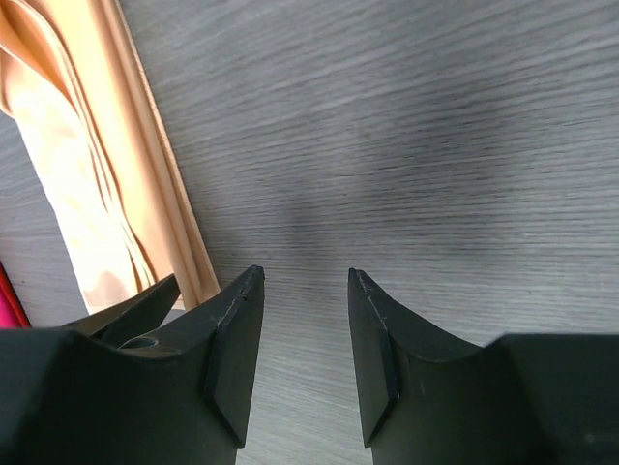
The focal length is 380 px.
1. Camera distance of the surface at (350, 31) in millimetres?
151mm
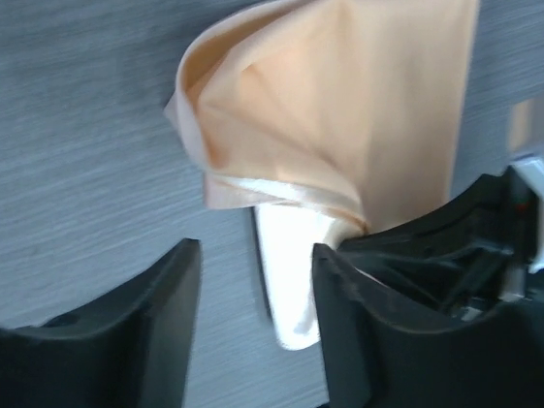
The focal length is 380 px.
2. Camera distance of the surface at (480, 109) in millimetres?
281mm
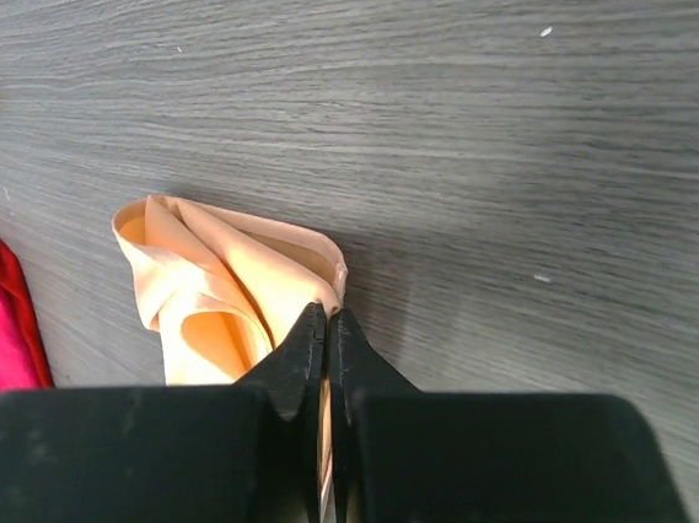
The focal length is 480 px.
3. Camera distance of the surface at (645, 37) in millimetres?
107mm
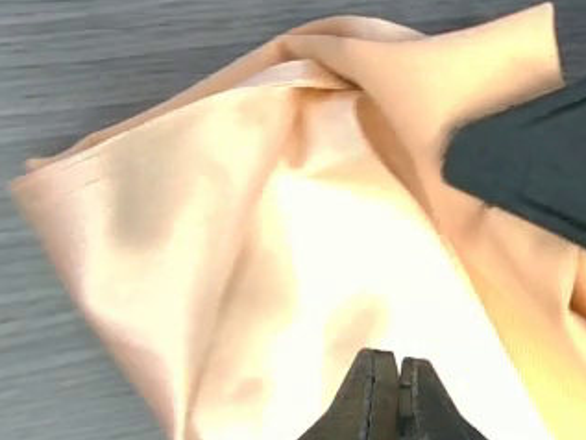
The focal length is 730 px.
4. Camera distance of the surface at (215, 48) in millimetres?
197mm
